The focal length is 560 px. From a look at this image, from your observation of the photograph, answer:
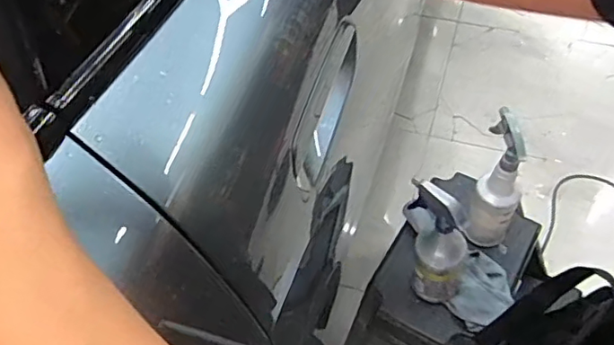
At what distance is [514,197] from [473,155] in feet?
2.978

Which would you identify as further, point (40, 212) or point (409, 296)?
point (409, 296)

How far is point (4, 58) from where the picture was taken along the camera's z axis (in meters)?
0.366

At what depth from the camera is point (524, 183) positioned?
1828mm

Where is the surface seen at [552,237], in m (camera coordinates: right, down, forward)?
(0.784, 0.208, 1.792)

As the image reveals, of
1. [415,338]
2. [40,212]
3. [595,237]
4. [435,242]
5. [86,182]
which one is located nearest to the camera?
[40,212]

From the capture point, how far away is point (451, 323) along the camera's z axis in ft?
3.507

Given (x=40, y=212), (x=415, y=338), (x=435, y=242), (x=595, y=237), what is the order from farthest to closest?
(x=595, y=237) → (x=415, y=338) → (x=435, y=242) → (x=40, y=212)

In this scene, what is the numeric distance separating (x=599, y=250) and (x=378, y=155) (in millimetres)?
766

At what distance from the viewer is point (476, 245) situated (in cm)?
117.5

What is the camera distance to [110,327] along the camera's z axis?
20.4cm

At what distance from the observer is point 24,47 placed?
37.5 cm

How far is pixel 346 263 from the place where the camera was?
160.7 cm

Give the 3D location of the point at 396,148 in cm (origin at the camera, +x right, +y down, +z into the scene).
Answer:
(31.6, -8.4, 198.6)

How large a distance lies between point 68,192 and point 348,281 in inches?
50.52

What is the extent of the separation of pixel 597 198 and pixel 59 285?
73.68 inches

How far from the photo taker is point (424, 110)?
1.947m

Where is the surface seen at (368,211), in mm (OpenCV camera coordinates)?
(222, 141, 2026)

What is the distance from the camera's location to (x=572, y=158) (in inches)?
71.22

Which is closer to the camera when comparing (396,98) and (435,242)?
(435,242)

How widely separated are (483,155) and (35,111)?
1727 mm

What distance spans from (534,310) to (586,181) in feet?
4.460

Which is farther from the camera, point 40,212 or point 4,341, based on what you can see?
point 40,212
